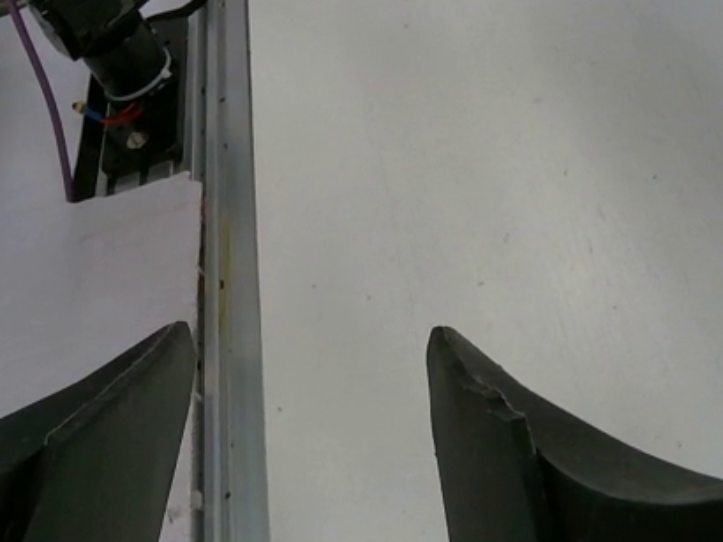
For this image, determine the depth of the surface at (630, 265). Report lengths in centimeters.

About 37.0 cm

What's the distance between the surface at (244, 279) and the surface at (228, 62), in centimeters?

About 24.5 cm

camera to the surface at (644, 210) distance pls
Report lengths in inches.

About 15.2 in

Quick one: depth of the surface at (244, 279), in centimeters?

About 45.1 cm

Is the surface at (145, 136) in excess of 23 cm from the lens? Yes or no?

Yes

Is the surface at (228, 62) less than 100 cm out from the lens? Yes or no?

Yes

